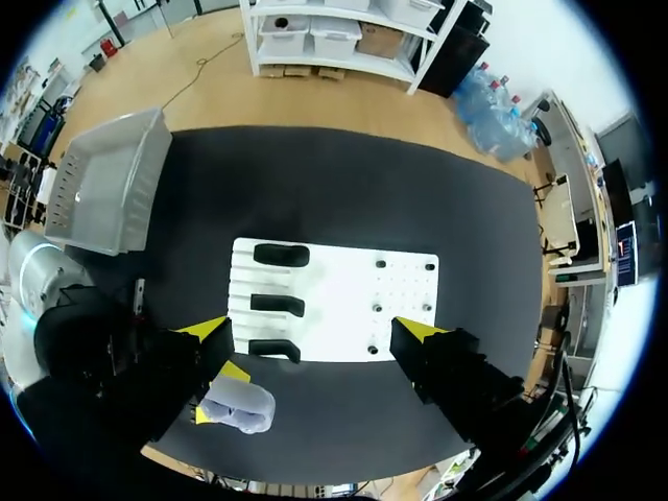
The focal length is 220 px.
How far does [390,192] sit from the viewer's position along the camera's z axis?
1.037ft

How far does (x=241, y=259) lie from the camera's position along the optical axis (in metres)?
0.277

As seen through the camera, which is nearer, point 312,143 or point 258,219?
point 258,219

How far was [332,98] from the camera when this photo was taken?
1213mm

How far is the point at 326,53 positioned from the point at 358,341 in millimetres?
1563

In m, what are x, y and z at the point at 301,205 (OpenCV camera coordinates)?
(-0.027, -0.053, 0.302)

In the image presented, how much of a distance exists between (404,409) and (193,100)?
1904 millimetres

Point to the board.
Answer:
(334, 287)

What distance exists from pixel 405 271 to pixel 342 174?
16.7 cm

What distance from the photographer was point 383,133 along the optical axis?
3.934 ft

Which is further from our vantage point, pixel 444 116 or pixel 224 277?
pixel 444 116

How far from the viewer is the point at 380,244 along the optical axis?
303 millimetres

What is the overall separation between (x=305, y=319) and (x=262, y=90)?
1509 millimetres

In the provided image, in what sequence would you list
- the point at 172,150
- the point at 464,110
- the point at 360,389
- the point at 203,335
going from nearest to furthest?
the point at 203,335, the point at 360,389, the point at 172,150, the point at 464,110

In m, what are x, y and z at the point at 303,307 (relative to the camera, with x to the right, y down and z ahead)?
(-0.020, 0.072, 0.242)

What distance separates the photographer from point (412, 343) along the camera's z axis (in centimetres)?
8.0

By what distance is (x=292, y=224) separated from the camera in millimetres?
297

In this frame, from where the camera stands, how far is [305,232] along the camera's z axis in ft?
0.974
